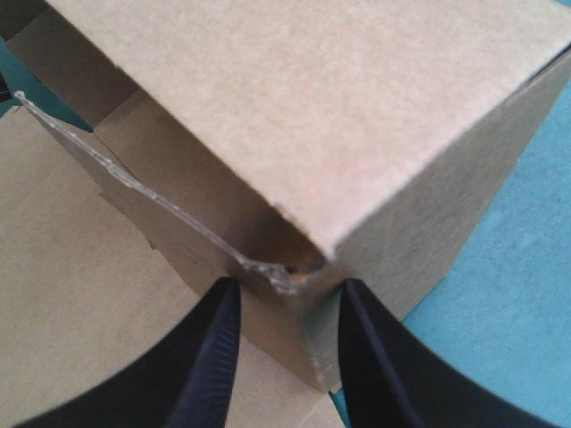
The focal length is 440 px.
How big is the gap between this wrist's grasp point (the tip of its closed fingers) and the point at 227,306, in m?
0.03

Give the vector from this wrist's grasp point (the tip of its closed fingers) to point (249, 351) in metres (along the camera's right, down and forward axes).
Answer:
(-0.023, 0.068, 0.156)

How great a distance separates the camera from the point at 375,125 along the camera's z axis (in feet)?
0.33

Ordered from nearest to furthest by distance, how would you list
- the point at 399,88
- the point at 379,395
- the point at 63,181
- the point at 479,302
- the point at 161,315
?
the point at 379,395, the point at 399,88, the point at 479,302, the point at 161,315, the point at 63,181

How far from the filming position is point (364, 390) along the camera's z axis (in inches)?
3.55

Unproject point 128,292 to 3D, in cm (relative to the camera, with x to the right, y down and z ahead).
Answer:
(-11.0, 7.0, 31.4)

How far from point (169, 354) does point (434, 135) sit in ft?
0.23

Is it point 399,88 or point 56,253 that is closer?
point 399,88

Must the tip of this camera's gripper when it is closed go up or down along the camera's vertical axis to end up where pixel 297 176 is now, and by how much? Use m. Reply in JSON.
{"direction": "up", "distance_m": 0.036}

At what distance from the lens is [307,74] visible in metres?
0.11

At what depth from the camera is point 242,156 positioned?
0.332ft

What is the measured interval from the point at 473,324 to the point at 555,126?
0.14 m

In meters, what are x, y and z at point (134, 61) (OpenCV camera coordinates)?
(-0.040, -0.035, 0.118)

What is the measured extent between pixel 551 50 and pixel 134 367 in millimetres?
113

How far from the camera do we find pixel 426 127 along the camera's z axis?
0.328 ft

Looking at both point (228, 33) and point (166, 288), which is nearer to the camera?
point (228, 33)

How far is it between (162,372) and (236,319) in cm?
3.7

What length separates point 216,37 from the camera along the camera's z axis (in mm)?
120

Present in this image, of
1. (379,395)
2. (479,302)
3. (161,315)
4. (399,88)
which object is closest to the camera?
(379,395)

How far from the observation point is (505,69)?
0.10 metres

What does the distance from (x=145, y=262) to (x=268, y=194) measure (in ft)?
0.81

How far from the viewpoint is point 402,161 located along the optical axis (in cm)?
9.7

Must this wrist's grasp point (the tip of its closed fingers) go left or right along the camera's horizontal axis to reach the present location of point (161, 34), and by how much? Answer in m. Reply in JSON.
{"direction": "left", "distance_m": 0.036}

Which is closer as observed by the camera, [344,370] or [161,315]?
[344,370]

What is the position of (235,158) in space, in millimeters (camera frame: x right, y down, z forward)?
(-11, -8, 101)

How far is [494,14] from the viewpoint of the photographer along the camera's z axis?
112 mm

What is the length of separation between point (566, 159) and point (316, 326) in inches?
8.83
